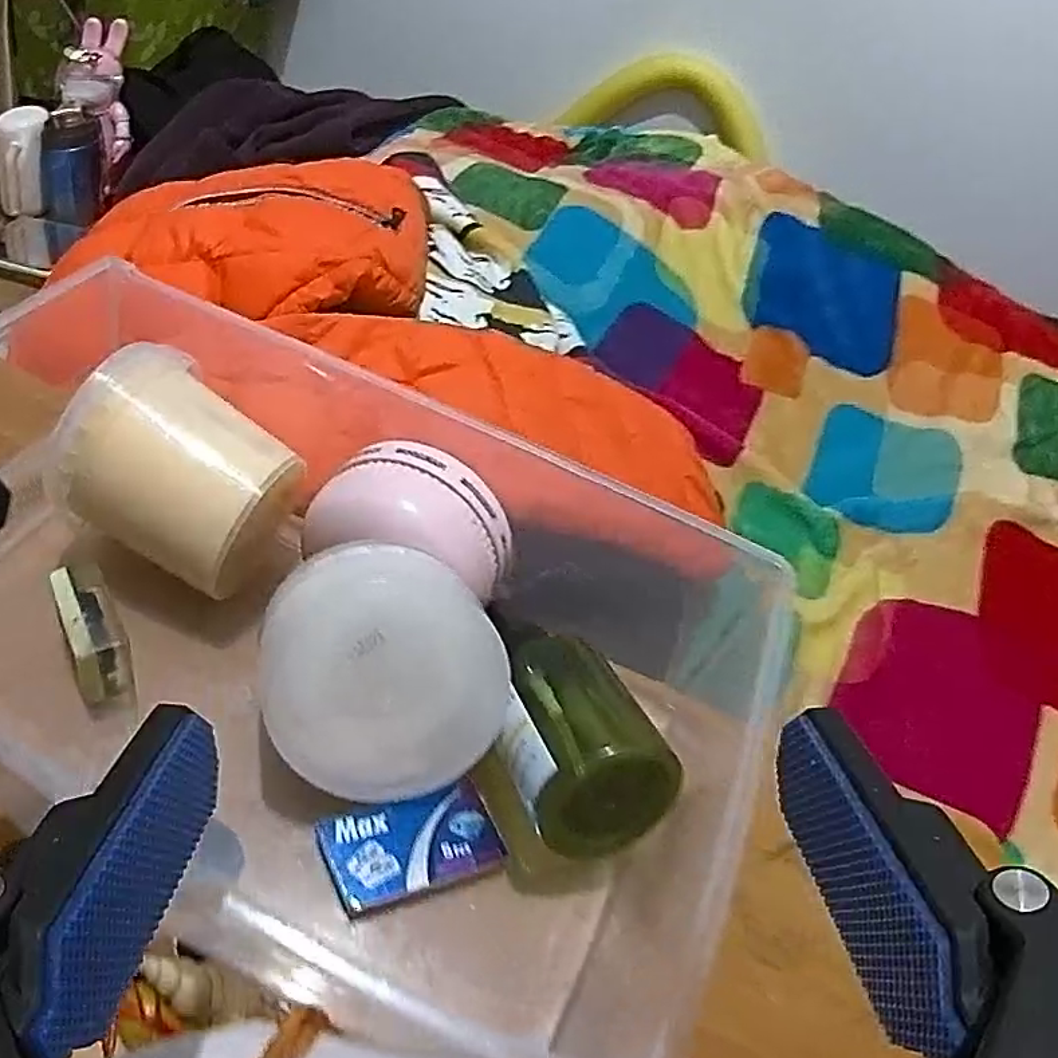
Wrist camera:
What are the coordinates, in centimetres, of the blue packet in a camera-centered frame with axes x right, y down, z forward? (-2.5, 9.3, 20.8)
